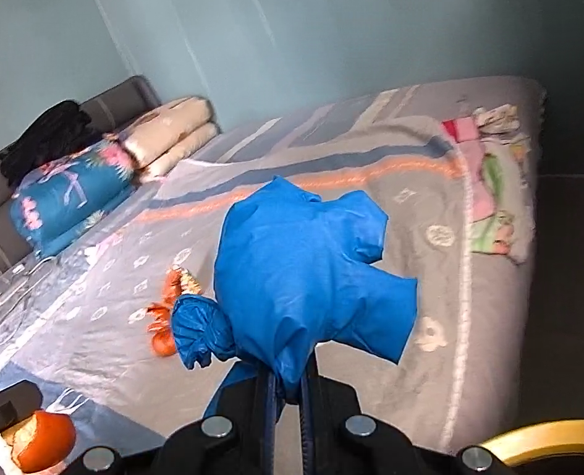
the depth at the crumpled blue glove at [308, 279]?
10.8 centimeters.
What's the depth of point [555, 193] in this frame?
127.5 centimeters.
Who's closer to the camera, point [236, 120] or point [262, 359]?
Point [262, 359].
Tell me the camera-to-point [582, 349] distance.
73.3 centimeters.
